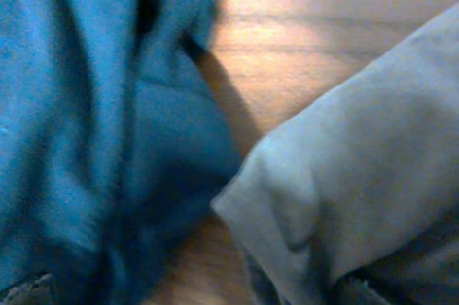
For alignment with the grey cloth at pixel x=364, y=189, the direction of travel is right.
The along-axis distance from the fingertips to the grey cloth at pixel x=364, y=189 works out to 0.013 meters.
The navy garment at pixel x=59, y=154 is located 0.062 meters from the end effector's fingertips.
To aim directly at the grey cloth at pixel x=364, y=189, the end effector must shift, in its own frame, up.
